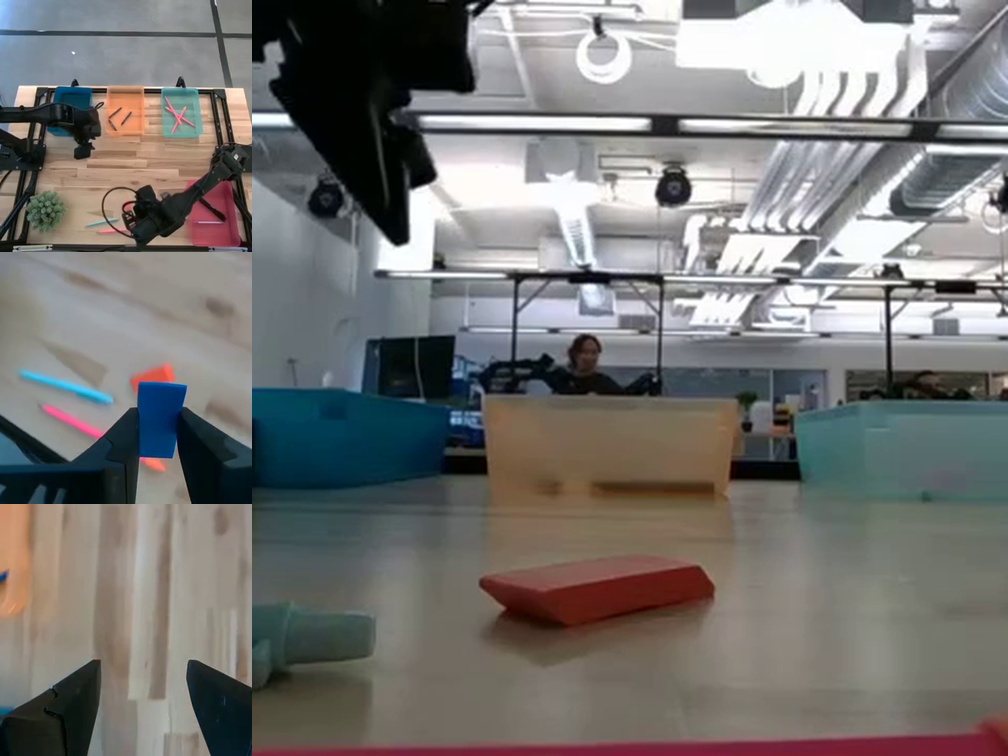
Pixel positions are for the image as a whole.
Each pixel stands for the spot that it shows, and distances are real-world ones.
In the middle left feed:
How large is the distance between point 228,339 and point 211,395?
6.5 cm

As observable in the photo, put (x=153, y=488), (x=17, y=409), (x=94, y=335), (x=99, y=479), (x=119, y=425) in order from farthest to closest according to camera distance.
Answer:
(x=17, y=409) > (x=94, y=335) > (x=153, y=488) > (x=119, y=425) > (x=99, y=479)

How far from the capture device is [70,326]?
31.0 centimetres

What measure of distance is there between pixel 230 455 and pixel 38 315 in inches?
12.78

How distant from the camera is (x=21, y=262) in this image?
0.339m

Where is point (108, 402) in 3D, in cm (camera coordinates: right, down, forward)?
(-2.2, 3.0, 28.8)

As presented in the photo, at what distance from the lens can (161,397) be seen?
9.4 centimetres

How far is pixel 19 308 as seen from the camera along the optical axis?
1.105 ft

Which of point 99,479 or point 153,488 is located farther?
point 153,488

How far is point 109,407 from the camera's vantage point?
28.8 centimetres

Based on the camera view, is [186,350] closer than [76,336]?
Yes

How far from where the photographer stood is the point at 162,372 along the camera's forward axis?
0.867 feet

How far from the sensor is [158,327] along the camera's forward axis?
0.273 m

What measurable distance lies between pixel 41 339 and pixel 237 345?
25.4cm

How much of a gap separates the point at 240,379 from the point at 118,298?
0.577ft

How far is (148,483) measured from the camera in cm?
26.8

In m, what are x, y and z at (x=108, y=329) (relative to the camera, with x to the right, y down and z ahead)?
(-0.022, -0.062, 0.293)
